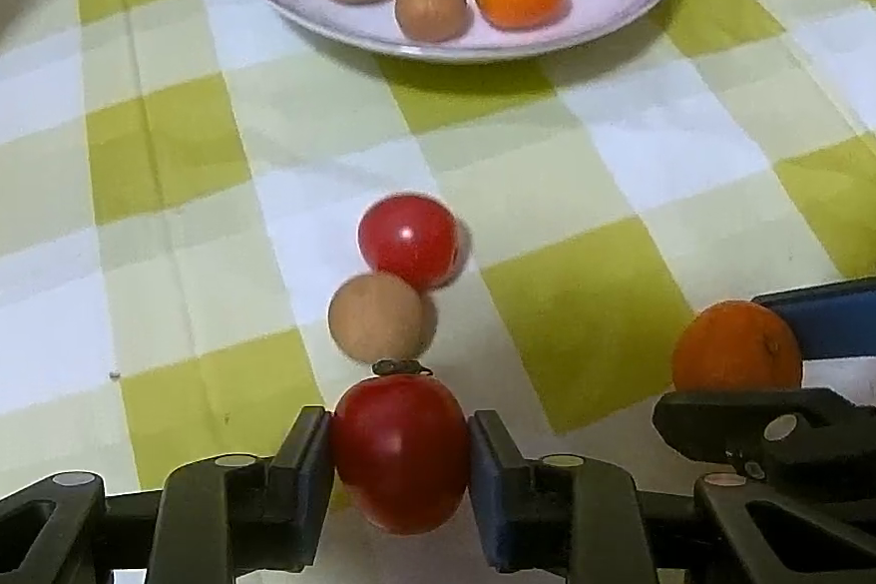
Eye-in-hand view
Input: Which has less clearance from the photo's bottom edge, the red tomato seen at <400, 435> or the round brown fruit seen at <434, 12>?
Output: the red tomato
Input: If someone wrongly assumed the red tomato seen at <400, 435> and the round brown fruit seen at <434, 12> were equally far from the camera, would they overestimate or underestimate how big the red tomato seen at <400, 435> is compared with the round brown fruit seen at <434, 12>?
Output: overestimate
